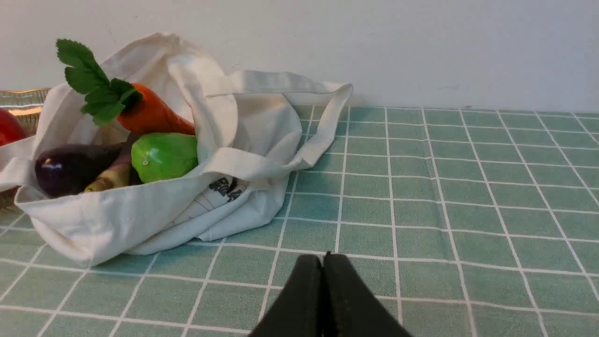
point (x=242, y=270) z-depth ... 13 in
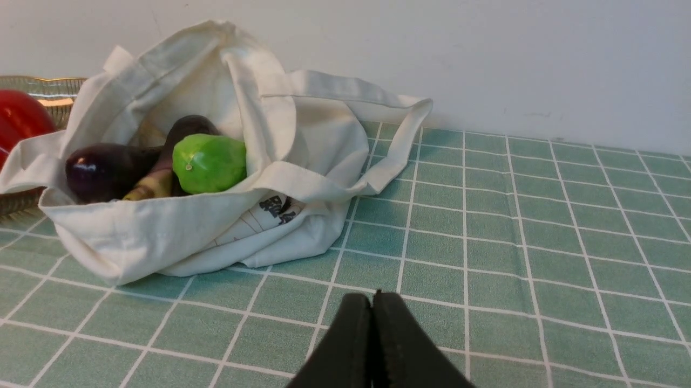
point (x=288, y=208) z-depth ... 15 in
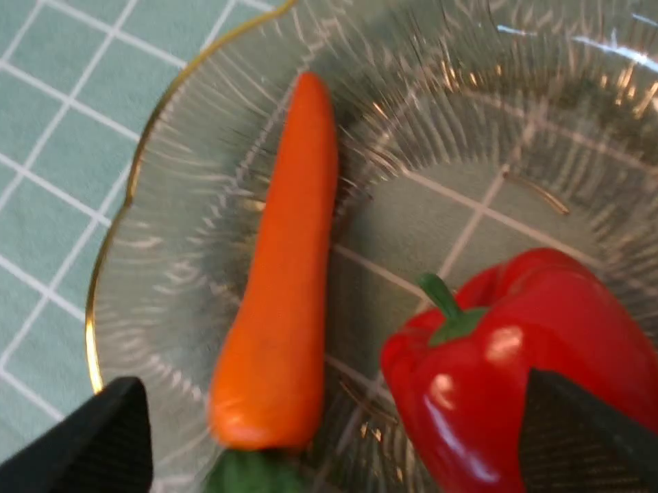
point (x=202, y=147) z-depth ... 9 in
